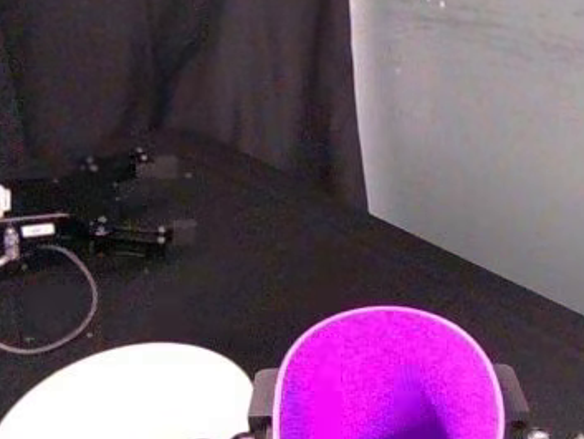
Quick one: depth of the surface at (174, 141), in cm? 96.0 centimetres.
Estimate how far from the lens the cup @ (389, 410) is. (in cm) 17.3 centimetres.
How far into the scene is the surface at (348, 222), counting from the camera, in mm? 690 millimetres.
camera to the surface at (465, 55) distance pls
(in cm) 88.8 centimetres.
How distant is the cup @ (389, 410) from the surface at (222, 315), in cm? 40.4 centimetres.
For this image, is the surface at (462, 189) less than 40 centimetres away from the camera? No.
